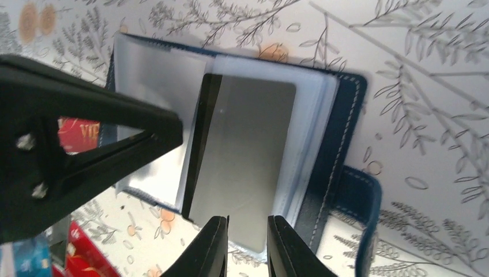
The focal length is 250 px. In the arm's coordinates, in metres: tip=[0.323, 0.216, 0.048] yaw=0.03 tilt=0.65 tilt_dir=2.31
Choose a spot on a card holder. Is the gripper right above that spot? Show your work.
Card holder: pixel (342, 190)
Where the gripper would land: (278, 211)
Gap right in the image ≈ 0.029 m
Gap up in the image ≈ 0.011 m
Image right, in the arm's axes = (cos(yaw), sin(yaw)) = (cos(0.03), sin(0.03)) = (1.000, 0.030)
Image up, in the arm's axes = (-sin(yaw), cos(yaw)) = (-0.030, 1.000)
Move = gap right × image right + gap up × image up = 0.029 × (1.000, 0.030) + 0.011 × (-0.030, 1.000) = (0.029, 0.012) m
Target = tip + move = (0.323, 0.216) + (0.029, 0.012) = (0.352, 0.228) m
Distance to move = √(0.029² + 0.012²) = 0.031 m
Lined up (within 0.02 m)? 0.031 ≥ 0.02, so no
